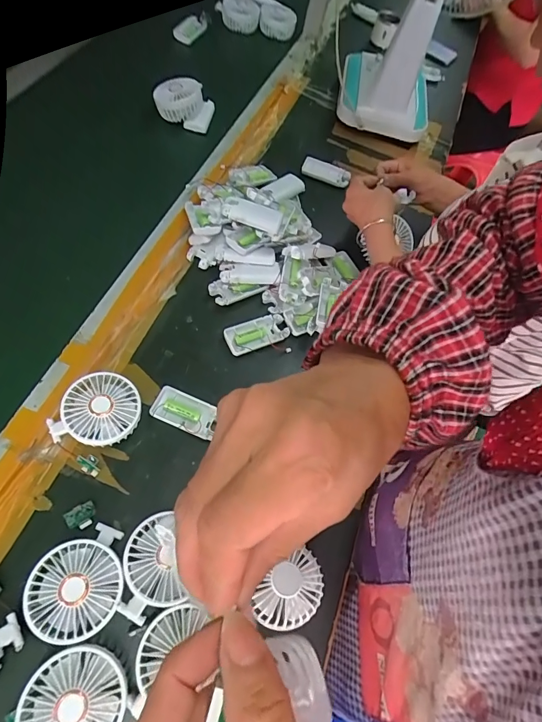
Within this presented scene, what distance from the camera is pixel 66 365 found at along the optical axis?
0.51 metres

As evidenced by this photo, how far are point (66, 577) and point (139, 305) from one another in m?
0.35

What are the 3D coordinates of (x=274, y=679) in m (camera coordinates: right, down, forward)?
(0.001, 0.110, 0.139)

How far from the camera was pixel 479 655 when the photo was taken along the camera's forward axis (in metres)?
0.27

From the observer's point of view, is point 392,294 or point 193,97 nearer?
point 392,294

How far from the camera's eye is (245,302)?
0.64 m

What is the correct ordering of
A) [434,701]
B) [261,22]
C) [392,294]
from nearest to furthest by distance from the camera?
[392,294] < [434,701] < [261,22]

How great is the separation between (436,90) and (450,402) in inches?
49.96

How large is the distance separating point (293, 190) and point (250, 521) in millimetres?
728

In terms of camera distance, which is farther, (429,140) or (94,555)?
(429,140)

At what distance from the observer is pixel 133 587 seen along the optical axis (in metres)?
0.40

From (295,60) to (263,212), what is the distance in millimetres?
659

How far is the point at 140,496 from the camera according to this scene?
481 mm

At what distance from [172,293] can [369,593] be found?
485mm

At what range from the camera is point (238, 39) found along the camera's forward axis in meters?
1.04

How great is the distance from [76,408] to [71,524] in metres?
0.13

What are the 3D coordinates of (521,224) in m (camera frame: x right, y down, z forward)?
(0.153, -0.083, 0.245)

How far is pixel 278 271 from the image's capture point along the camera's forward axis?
648 mm

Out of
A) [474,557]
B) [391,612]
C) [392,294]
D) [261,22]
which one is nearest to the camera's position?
[392,294]

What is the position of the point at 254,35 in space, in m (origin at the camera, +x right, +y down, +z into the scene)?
(-0.043, -0.857, 1.058)

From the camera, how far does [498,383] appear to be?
0.55m

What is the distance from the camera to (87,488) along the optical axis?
0.47 meters

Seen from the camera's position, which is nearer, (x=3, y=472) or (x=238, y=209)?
(x=3, y=472)
